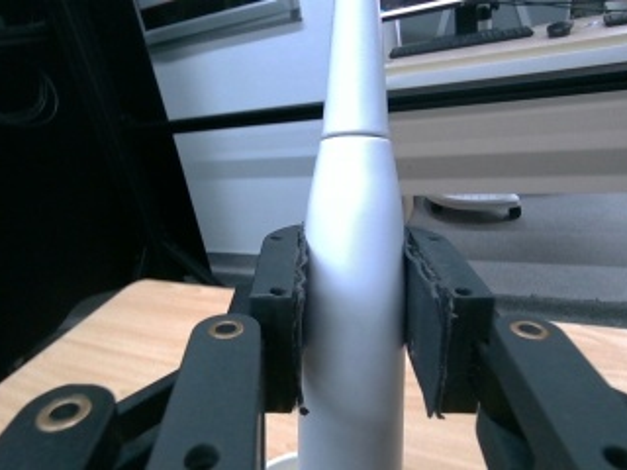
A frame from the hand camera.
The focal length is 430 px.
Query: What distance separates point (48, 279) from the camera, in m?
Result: Roughly 1.286 m from the viewpoint.
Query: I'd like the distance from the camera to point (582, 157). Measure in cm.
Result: Maybe 116.6 cm.
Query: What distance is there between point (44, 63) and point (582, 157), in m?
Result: Around 1.585 m.
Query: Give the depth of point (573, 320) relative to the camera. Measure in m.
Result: 1.212 m or so.
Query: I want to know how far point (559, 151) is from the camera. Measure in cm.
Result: The depth is 118.0 cm.
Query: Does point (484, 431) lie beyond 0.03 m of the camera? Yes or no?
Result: Yes
